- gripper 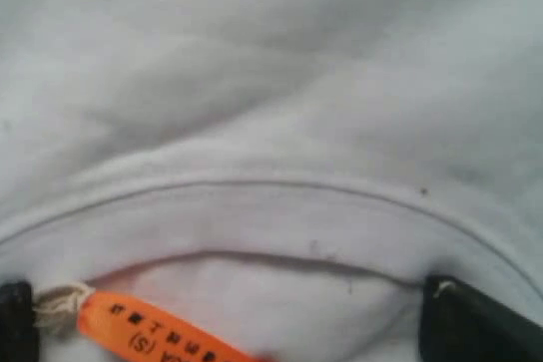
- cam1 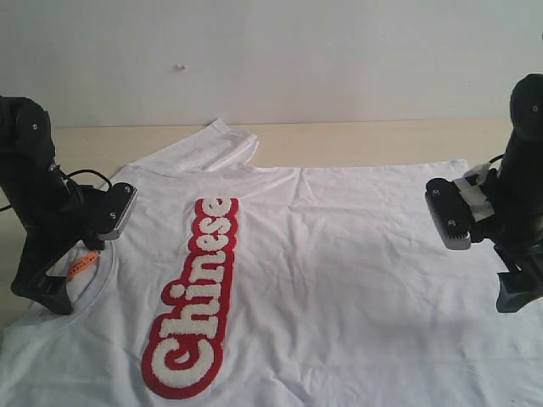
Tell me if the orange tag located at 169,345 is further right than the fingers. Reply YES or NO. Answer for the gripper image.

NO

